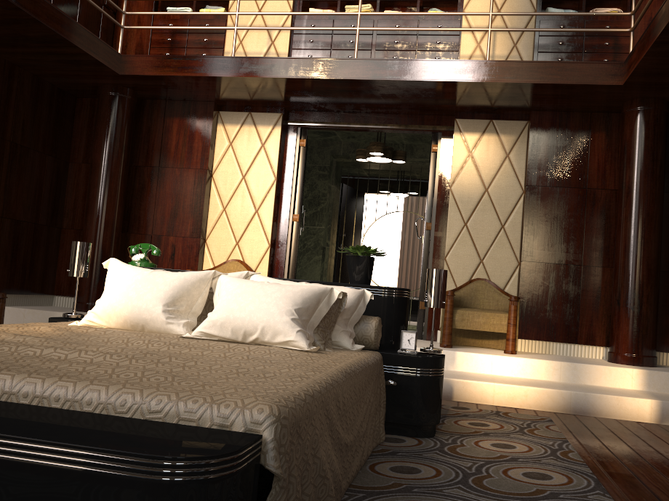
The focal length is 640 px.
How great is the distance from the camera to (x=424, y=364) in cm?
283

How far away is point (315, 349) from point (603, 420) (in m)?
2.26

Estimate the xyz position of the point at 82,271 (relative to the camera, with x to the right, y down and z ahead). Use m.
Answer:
(-1.28, 0.11, 3.29)

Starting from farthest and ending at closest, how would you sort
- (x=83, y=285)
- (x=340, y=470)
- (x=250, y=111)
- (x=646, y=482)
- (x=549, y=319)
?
(x=250, y=111) → (x=83, y=285) → (x=549, y=319) → (x=646, y=482) → (x=340, y=470)

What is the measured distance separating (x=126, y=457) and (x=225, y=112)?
5.02 meters

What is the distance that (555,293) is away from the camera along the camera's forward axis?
5.01 meters

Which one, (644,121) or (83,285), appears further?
(83,285)

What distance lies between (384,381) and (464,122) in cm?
316

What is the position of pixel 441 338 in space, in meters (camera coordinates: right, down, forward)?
(0.80, 0.66, 4.79)

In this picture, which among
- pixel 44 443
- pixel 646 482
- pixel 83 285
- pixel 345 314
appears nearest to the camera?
pixel 44 443

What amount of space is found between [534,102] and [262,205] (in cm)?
239

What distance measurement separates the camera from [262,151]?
567 centimetres

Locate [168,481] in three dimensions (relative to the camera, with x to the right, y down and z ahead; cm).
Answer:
(-26, 37, 103)

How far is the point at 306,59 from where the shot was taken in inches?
192

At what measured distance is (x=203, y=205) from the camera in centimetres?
564

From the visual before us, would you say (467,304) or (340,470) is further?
(467,304)

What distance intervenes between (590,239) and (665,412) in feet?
5.26

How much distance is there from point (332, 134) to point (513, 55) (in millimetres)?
2229

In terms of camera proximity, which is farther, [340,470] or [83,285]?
[83,285]

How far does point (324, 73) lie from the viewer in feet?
15.9

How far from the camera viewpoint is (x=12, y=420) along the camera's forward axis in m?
1.18

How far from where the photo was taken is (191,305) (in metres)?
2.65

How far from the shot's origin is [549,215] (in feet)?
16.6
